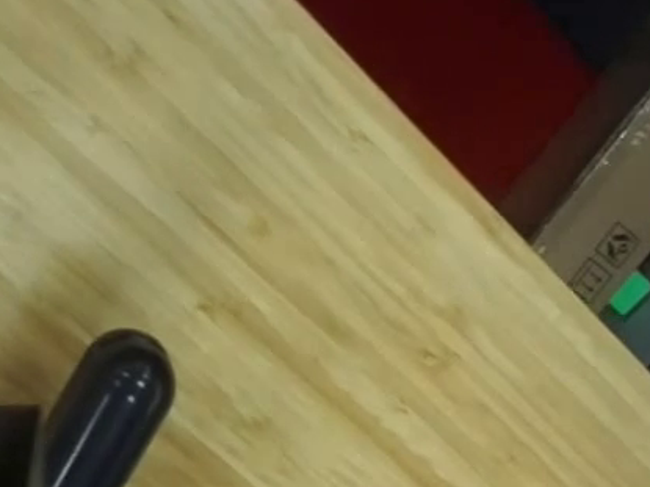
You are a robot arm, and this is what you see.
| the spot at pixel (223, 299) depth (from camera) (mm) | 439 |
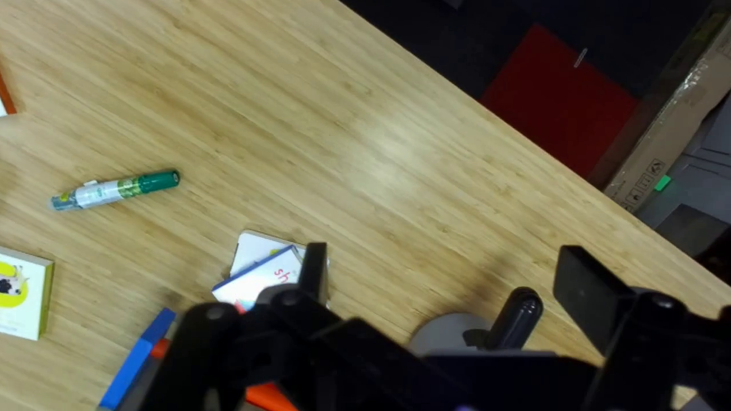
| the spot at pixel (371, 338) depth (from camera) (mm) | 91 |
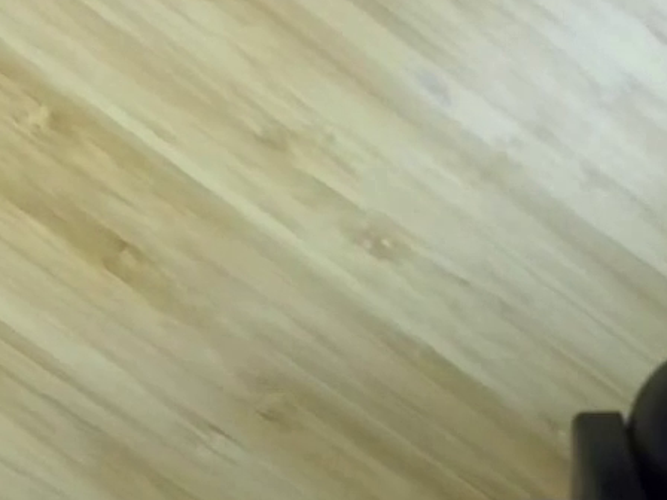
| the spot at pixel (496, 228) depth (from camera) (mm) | 279 |
